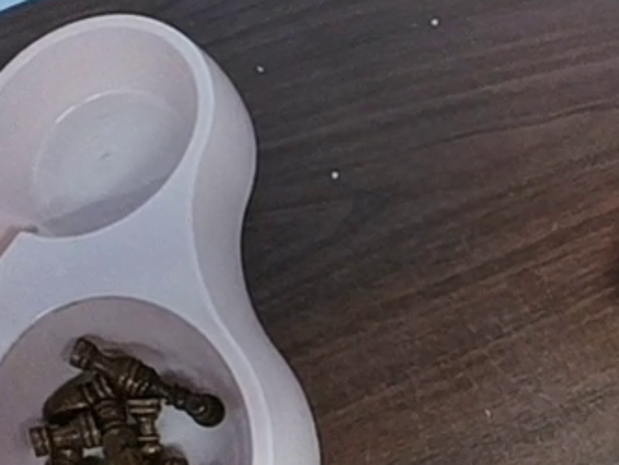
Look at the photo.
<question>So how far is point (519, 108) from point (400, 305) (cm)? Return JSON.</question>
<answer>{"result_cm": 13.6}</answer>
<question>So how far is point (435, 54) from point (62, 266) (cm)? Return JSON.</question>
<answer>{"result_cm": 23.9}</answer>
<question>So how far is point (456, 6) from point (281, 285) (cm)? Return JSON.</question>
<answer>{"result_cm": 20.9}</answer>
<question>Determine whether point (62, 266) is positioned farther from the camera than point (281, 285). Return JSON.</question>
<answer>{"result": false}</answer>
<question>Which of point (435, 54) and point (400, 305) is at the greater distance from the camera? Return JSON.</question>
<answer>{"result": "point (435, 54)"}</answer>
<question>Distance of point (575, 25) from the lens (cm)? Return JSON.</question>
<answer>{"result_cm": 36.1}</answer>
